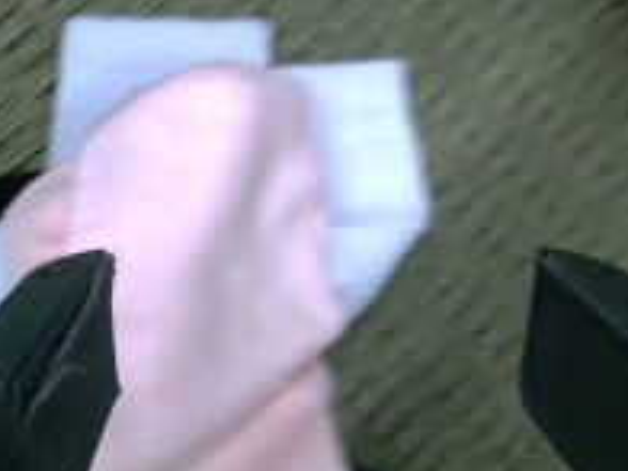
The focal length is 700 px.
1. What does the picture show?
Soft pink and pale blue fabric items lie on a textured olive-green surface, with dark gripper fingers at either side.
2. the spot at pixel x=36, y=411 further from lens than the pale blue cloth seen at x=366, y=139
no
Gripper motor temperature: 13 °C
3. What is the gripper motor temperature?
The gripper motor temperature is 13 °C.
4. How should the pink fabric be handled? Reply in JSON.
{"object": "pink fabric", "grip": "gentle pinch on a fold", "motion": "lift slowly", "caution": "avoid catching the fabric beneath it"}
5. How far is the spot at pixel x=36, y=411 to the pale blue cloth seen at x=366, y=139? Measure in cm. Round it.
18 centimetres
6. what depth is the point seen at x=216, y=350 at
Measure in cm. Round it.
16 centimetres
